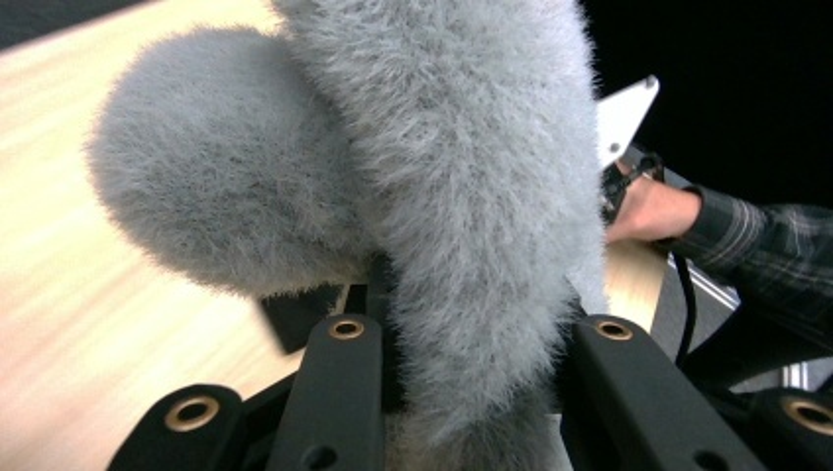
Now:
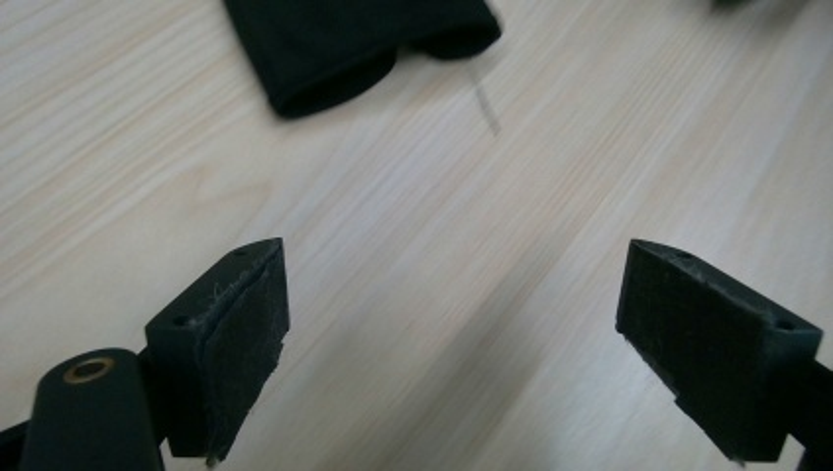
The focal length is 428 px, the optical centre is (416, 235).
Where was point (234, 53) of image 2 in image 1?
[259, 311]
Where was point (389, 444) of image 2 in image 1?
out of view
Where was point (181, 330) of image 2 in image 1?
on the gripper
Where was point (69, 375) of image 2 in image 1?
on the gripper
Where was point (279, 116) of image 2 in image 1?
[288, 350]
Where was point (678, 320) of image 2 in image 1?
on the gripper
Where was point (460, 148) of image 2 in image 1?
hidden
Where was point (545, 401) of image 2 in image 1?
out of view
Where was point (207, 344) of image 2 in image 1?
on the gripper
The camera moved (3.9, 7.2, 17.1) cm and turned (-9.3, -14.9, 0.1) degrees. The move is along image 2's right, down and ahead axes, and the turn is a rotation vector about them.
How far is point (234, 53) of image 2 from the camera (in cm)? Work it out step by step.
Match in image 1: (259, 311)
Lens distortion: small
With the camera's turn undone = (259, 311) rotated by (9.3, 14.9, -0.1) degrees = (378, 238)
Disparity in y = 238 - 53 = 185 px
Pixels from centre = 238 - 235 = 3 px
Depth = (focal length * move down - pixels from centre * move ahead) / disparity = (428 * 7.2 - 3 * 17.1) / 185 = (3081.6 - 51.3) / 185 = 3030.3 / 185 = 16.4 cm
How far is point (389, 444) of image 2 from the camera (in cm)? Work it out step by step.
Match in image 1: out of view, so can't triangulate
Estimated depth ≈ 11.7 cm
